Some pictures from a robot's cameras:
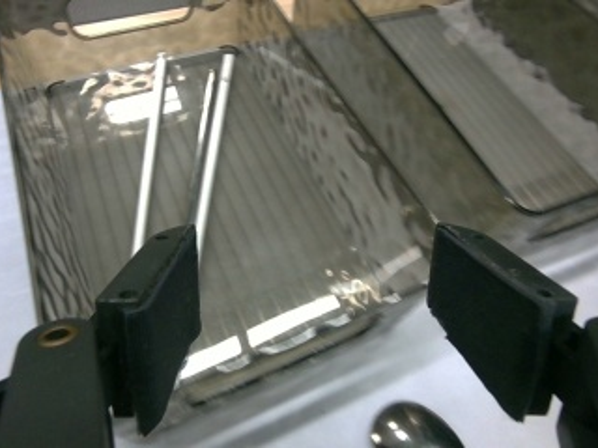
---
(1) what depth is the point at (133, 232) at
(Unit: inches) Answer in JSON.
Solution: {"result_in": 9.0}
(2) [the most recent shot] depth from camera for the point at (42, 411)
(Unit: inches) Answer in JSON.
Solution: {"result_in": 2.0}
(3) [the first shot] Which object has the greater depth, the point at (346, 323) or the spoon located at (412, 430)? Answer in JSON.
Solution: {"result": "spoon located at (412, 430)"}
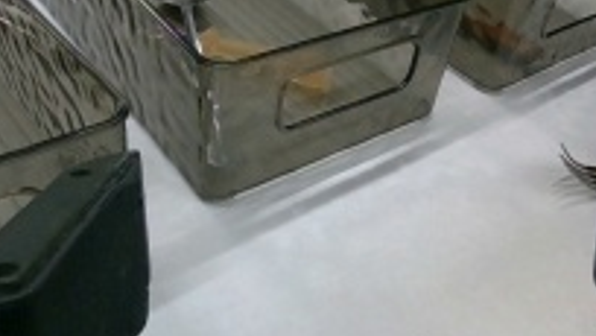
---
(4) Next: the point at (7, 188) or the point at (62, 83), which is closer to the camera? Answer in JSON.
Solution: {"result": "point at (7, 188)"}
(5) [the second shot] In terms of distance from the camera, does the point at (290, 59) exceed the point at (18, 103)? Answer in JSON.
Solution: {"result": false}
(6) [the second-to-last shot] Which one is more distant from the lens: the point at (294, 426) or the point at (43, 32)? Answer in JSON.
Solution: {"result": "point at (43, 32)"}
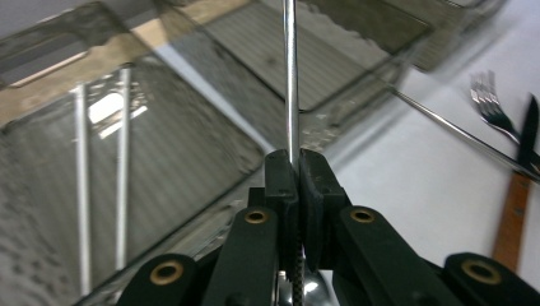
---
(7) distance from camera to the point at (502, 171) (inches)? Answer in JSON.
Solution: {"result_in": 9.5}
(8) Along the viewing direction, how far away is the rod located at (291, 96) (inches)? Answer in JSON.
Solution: {"result_in": 4.3}
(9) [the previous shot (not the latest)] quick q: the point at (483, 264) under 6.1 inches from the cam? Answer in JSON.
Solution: {"result": false}
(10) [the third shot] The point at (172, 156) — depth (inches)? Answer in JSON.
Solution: {"result_in": 10.2}
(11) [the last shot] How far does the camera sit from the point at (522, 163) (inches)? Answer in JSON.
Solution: {"result_in": 9.2}
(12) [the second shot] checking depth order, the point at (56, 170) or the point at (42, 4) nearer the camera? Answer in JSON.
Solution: {"result": "point at (56, 170)"}
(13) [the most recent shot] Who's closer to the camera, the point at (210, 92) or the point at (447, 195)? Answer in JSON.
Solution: {"result": "point at (447, 195)"}
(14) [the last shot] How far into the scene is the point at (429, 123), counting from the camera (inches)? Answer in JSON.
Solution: {"result_in": 10.7}
